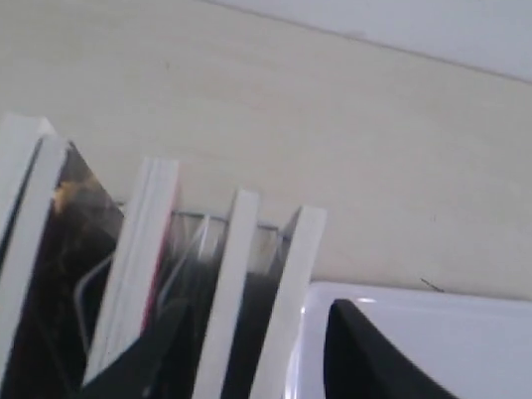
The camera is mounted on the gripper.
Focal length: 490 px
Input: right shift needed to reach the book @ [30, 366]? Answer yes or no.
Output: No.
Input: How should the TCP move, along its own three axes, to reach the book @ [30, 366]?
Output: 9.5 centimetres left, then 6.1 centimetres down, then 6.6 centimetres forward.
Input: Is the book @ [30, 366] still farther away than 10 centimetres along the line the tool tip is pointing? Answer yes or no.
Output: No.
